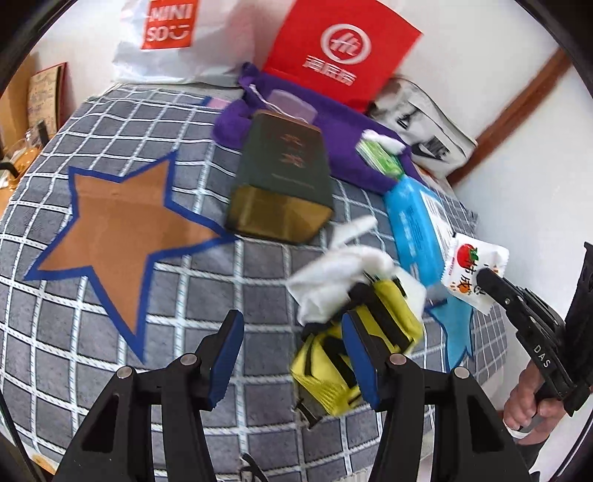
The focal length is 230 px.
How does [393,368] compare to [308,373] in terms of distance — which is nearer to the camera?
[393,368]

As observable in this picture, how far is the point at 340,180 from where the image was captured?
29.0 centimetres

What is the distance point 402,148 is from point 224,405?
1.523 ft

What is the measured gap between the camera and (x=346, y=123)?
387 mm

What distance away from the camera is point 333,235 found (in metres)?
0.24

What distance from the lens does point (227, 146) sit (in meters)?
0.23

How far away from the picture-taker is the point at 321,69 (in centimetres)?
30.5

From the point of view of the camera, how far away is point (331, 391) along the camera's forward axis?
137 mm

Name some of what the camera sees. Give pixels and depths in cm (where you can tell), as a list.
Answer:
- white soft toy [341,274]: 16.2 cm
- small white snack packet [473,276]: 15.4 cm
- grey checked blanket [93,334]
- yellow strapped pouch [390,313]: 15.5 cm
- dark green box [285,182]: 15.6 cm

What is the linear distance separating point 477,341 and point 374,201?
1.009 ft

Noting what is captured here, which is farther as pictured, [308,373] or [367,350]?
[308,373]

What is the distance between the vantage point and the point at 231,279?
6.78 inches

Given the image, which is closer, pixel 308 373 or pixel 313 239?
pixel 308 373

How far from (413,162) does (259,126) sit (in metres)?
0.47

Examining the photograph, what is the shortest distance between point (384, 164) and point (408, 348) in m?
0.28

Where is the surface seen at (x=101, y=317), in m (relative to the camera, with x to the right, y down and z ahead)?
(-0.135, 0.042, 0.114)

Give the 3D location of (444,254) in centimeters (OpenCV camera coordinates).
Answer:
(17.6, -0.3, 22.4)

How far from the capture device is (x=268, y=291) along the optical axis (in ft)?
0.59
